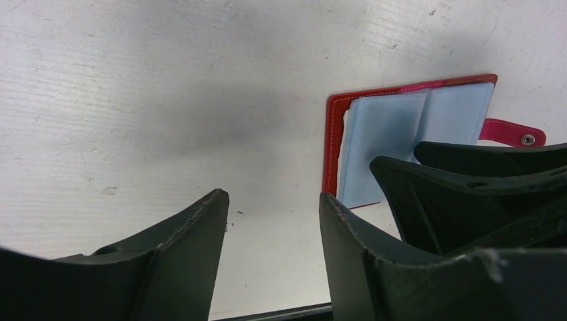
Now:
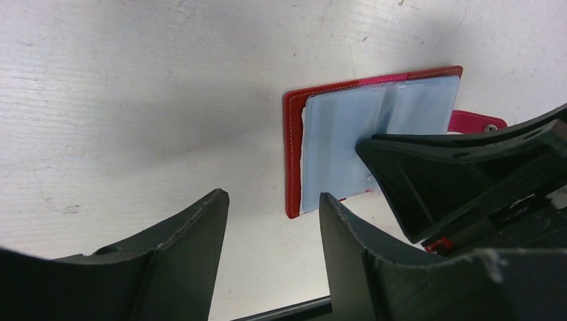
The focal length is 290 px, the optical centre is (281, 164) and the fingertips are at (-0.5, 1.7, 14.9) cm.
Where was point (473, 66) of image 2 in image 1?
[501, 78]
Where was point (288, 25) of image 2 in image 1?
[322, 29]
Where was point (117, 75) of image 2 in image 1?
[163, 67]
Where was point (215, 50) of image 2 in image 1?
[254, 49]
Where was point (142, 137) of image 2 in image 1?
[180, 127]
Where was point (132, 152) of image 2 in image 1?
[169, 140]
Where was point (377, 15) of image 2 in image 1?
[408, 23]
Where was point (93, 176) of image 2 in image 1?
[132, 161]
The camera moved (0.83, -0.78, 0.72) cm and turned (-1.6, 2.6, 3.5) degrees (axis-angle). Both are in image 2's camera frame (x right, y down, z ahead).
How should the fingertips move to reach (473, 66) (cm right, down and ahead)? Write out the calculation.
Match in image 1: (501, 78)
Lens distortion: small
Corrected for the turn = (501, 78) rotated by (1.6, -2.6, -3.5) degrees = (477, 59)
Shift in y = 59 - 66 = -7 px, too small to triangulate
Estimated depth ≈ 25.0 cm
Right of the camera ≈ 16.7 cm
Down from the camera ≈ -8.5 cm
Offset = (right, down, depth) - fingertips = (16.7, -8.5, 25.0) - (-0.5, 1.7, 14.9) = (17.2, -10.2, 10.1) cm
Would closing now pinch that exact spot? no
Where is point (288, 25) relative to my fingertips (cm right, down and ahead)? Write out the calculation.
Match in image 1: (322, 29)
Lens distortion: small
Corrected for the turn = (322, 29) rotated by (1.6, -2.6, -3.5) degrees = (301, 18)
Shift in x = 301 - 288 = 13 px
Pixels from centre = 301 - 281 = 20 px
Depth = (focal length · move right - pixels from centre · move ahead) / shift = (290 · 0.83 - 20 · 0.72) / 13 = (240.7 - 14.4) / 13 = 226.3 / 13 = 17.4 cm
Right of the camera = (x - centre x) · depth / focal length = (288 - 281) · 17.4 / 290 = 0.4 cm
Down from the camera = (y - centre y) · depth / focal length = (25 - 164) · 17.4 / 290 = -8.3 cm
Offset = (right, down, depth) - fingertips = (0.4, -8.3, 17.4) - (-0.5, 1.7, 14.9) = (0.9, -10.0, 2.5) cm
Would closing now pinch that exact spot? no
